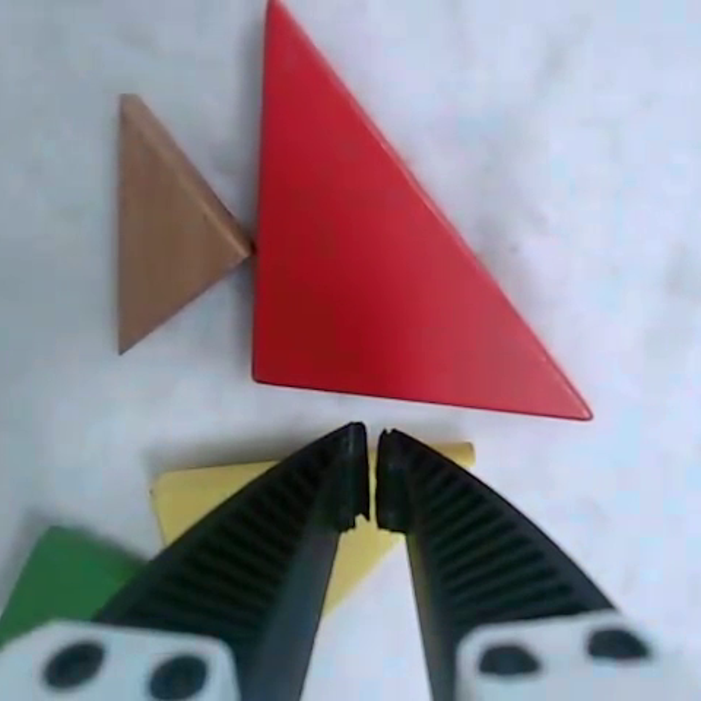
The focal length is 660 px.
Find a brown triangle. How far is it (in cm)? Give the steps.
Pixel: (164, 227)
Edges: (117, 223), (237, 223)
Span in the image = 237 − 117 = 120 px
Actual span ≈ 2.1 cm
Depth = focal length × actual span / span in the image = 660 × 2.1 / 120 = 11.6 cm
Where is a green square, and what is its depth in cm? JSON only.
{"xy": [54, 577], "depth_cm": 14.1}
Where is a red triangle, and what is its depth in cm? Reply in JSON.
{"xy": [368, 285], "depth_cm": 11.8}
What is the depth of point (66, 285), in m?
0.128
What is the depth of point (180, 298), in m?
0.119
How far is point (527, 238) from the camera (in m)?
0.120
